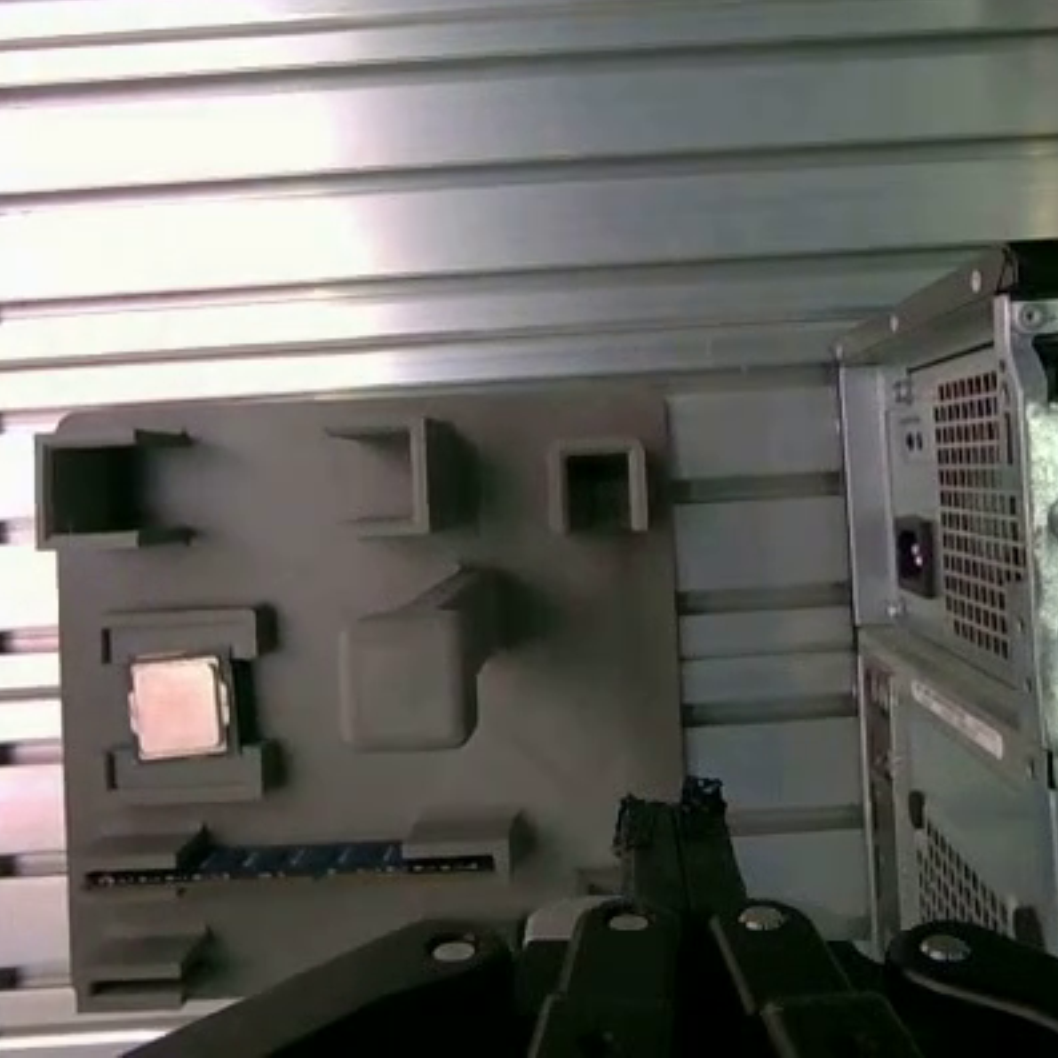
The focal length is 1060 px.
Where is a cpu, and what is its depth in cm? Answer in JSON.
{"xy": [177, 707], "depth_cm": 35.8}
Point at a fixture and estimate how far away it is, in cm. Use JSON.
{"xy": [560, 683], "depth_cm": 37.3}
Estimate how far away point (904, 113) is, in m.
0.387
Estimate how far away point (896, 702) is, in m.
0.320
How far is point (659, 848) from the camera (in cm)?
14.3
